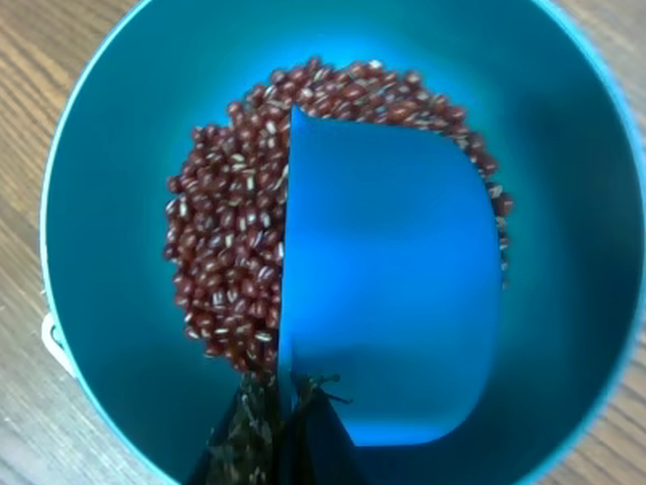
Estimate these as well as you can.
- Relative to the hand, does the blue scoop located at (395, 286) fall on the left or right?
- Right, judging by the image.
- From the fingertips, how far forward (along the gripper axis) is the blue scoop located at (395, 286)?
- 1.6 centimeters along the approach axis.
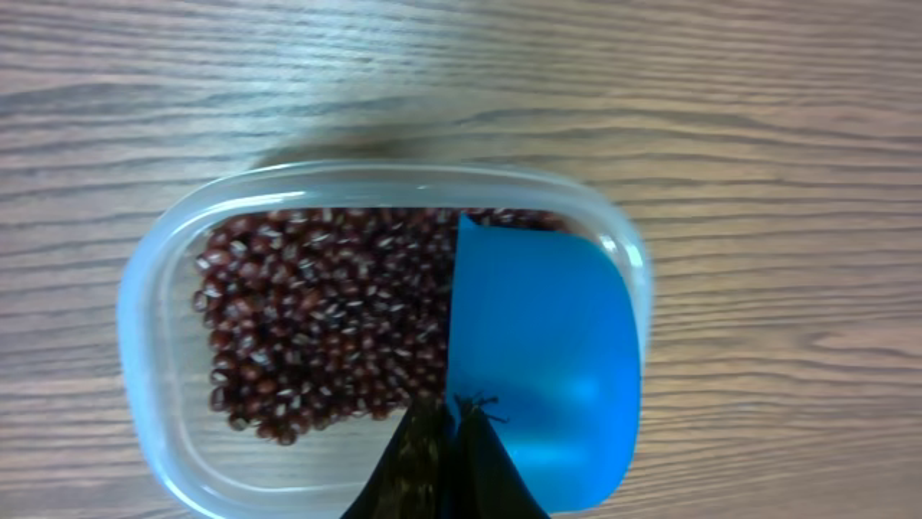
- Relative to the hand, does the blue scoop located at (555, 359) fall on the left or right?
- Right, judging by the image.
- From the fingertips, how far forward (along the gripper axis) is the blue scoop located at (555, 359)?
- 1.9 centimeters along the approach axis.
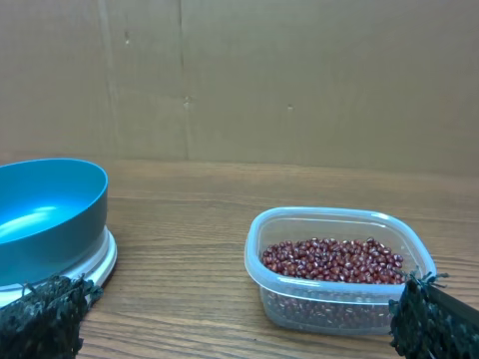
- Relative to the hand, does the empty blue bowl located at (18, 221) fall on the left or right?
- Left, judging by the image.
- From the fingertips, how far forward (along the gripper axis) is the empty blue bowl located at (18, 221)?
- 24.0 centimeters along the approach axis.
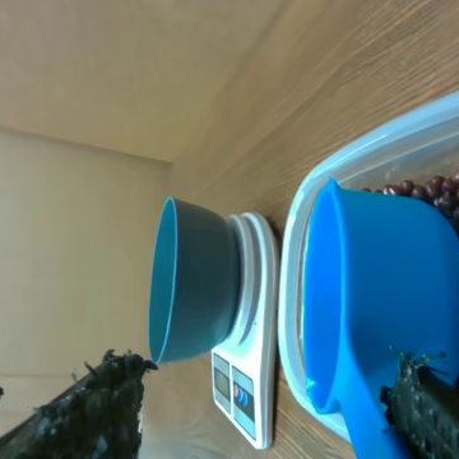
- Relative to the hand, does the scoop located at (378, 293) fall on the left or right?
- Right, judging by the image.
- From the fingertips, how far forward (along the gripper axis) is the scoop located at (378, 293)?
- 3.4 centimeters along the approach axis.
